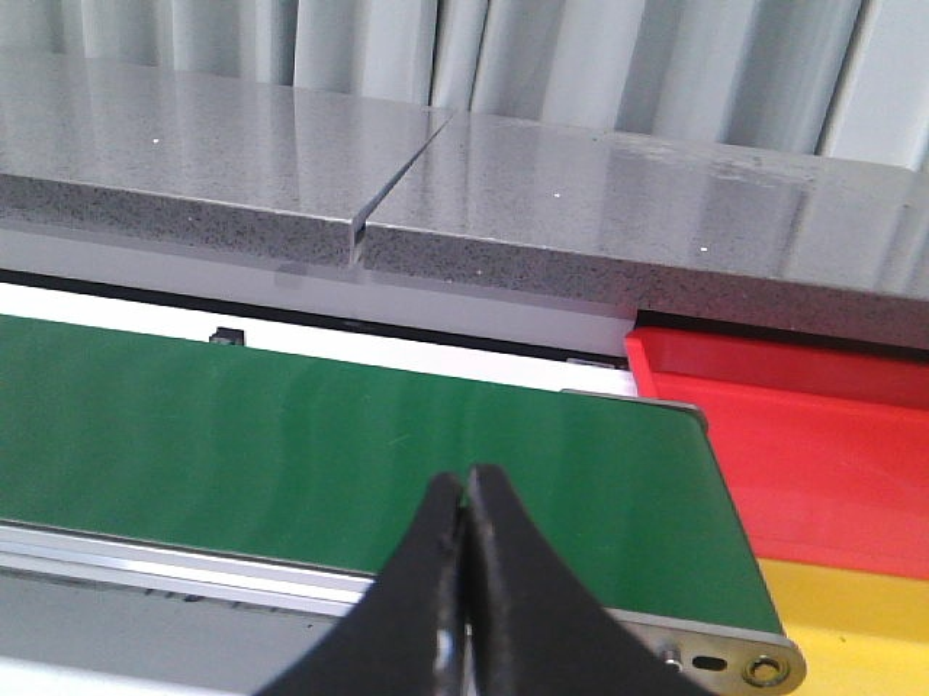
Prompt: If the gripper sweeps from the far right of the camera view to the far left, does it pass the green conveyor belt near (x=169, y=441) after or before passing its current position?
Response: After

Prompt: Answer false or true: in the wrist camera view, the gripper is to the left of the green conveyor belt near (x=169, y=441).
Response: False

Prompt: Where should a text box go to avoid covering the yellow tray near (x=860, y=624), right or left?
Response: Left

